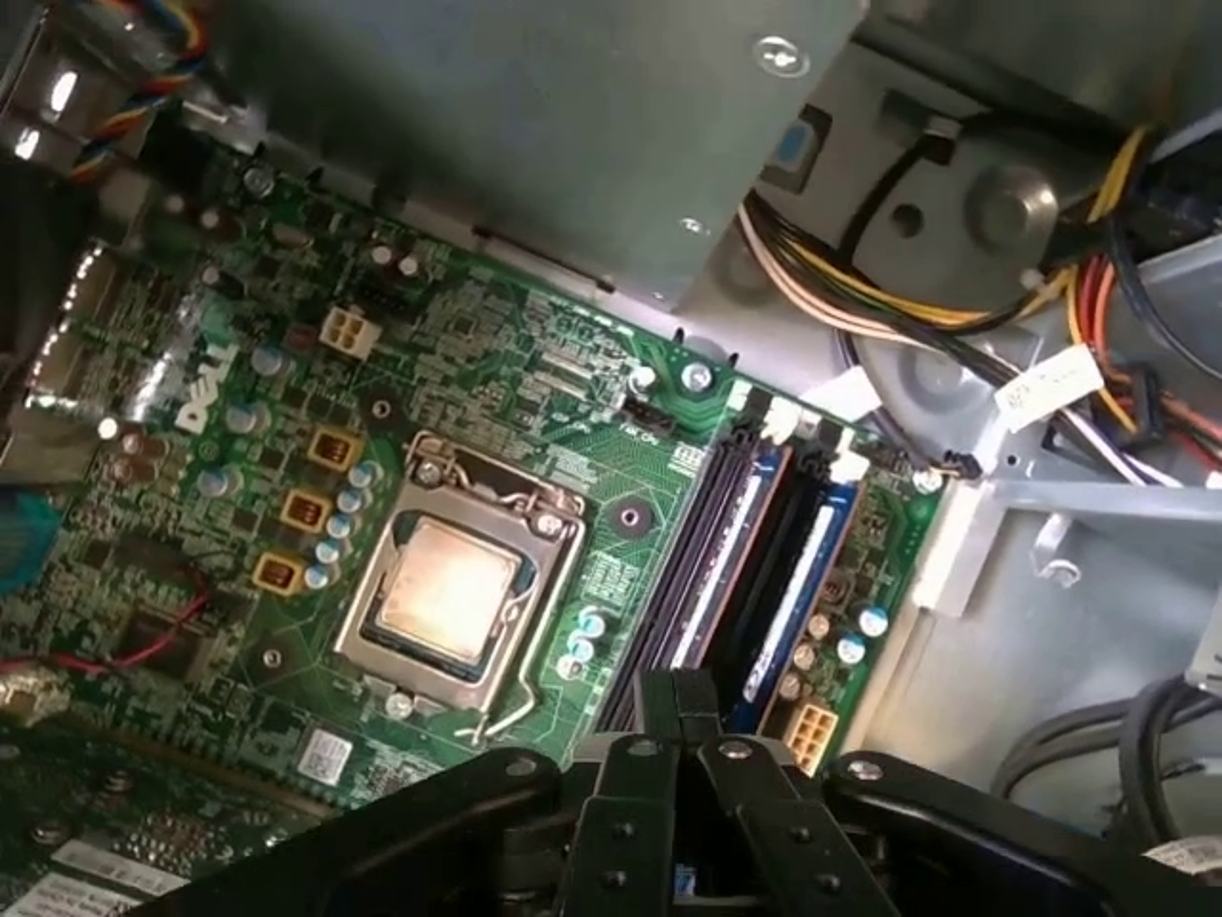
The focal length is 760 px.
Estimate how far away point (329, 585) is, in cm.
20.6
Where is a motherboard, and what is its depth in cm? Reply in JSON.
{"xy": [388, 501], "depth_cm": 20.5}
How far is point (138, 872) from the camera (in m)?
0.157
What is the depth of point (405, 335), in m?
0.208
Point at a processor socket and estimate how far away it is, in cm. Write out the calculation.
Location: (468, 568)
Endpoints: (417, 692), (507, 467)
Size in the image = √((507 − 417)² + (692 − 467)²) = 242 px
Real size ≈ 6.6 cm
Distance from the camera = focal length × real size ÷ size in the image = 760 × 6.6 ÷ 242 = 20.7 cm
